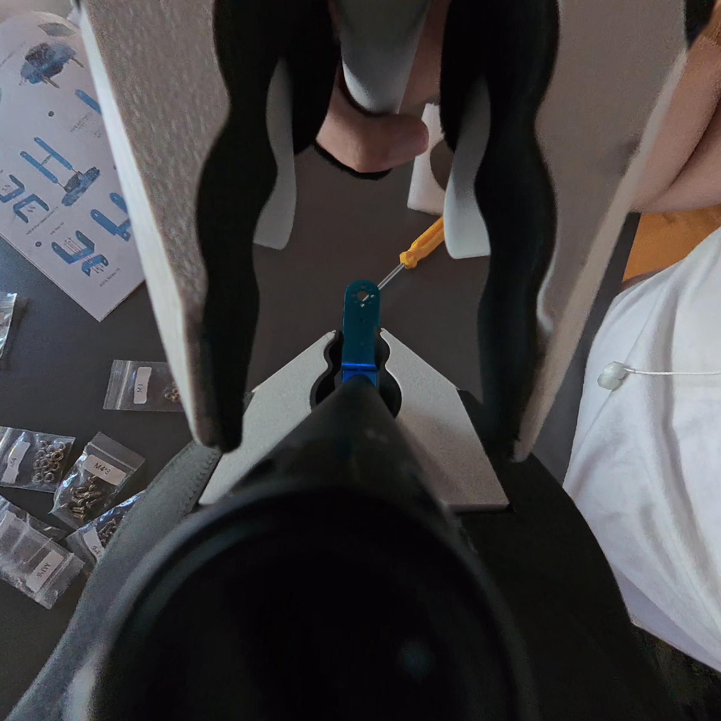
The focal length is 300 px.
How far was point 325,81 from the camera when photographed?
85mm

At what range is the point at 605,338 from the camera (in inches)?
10.15

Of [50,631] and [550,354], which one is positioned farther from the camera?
[50,631]

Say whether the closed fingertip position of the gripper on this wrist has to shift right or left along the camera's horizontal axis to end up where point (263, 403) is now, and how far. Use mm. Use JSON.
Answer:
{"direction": "left", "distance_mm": 29}

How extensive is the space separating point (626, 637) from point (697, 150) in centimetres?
37.1

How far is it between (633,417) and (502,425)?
231mm

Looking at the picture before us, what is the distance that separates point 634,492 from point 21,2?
28.99 inches

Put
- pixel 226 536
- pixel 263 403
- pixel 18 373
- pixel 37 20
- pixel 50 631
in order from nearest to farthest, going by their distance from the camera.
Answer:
1. pixel 226 536
2. pixel 263 403
3. pixel 50 631
4. pixel 18 373
5. pixel 37 20

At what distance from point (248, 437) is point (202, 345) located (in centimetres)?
4.4

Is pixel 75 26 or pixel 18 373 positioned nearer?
pixel 18 373

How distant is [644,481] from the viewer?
20.4 centimetres

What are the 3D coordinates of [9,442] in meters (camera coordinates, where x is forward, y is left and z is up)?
(0.229, 0.266, -0.063)

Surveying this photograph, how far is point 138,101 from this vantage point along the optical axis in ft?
0.130

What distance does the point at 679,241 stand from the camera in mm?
425

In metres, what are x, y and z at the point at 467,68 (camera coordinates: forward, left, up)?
(0.068, -0.024, 0.066)

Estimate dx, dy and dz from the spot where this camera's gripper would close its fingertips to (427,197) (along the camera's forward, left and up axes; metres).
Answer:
(0.133, -0.064, 0.140)

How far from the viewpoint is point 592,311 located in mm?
280

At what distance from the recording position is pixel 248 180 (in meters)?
0.048

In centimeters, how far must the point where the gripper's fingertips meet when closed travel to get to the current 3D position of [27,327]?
29.2

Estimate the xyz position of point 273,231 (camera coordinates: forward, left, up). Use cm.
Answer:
(8.3, 2.4, 3.5)

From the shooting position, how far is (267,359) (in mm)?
255

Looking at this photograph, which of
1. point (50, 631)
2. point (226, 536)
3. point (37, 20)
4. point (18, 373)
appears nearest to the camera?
point (226, 536)

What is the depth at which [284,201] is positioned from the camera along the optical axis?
0.087 m

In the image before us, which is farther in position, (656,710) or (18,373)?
(18,373)

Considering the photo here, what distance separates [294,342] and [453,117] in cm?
20.3

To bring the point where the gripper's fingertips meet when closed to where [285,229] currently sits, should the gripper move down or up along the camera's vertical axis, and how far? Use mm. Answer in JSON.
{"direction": "up", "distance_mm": 26}
